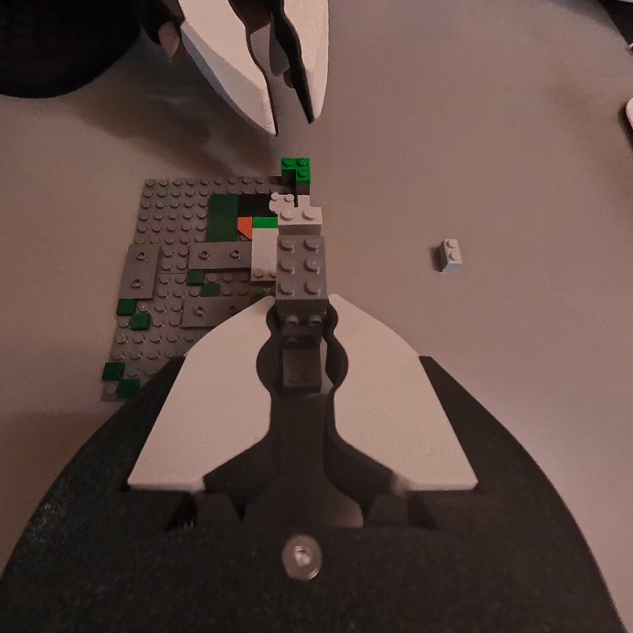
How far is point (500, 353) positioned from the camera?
0.178 meters

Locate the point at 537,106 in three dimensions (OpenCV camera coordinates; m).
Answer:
(0.166, -0.159, 0.264)

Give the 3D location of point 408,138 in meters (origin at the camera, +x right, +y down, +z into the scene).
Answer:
(0.063, -0.123, 0.238)

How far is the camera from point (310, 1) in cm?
15.7

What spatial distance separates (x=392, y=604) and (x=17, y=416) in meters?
0.173

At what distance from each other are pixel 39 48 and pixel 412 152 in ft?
0.840

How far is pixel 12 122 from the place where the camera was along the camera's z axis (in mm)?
211

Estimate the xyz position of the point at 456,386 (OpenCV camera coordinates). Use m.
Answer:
(0.035, 0.018, 0.086)

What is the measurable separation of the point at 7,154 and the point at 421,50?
0.310 metres

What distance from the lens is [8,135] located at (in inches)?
8.11

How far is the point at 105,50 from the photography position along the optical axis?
23.5 cm

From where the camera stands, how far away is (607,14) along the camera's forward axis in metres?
0.329

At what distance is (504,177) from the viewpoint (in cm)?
23.1

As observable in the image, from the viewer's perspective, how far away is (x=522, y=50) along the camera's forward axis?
29.4 centimetres

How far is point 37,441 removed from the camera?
13.9 centimetres

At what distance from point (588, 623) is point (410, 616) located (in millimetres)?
26

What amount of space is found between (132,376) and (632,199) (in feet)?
1.059
